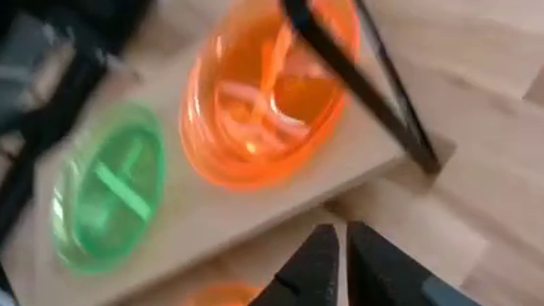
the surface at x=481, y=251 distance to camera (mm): 249
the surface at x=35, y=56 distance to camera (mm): 714
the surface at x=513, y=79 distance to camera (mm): 270
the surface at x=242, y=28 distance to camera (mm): 353
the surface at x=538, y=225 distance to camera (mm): 236
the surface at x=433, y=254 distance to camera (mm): 264
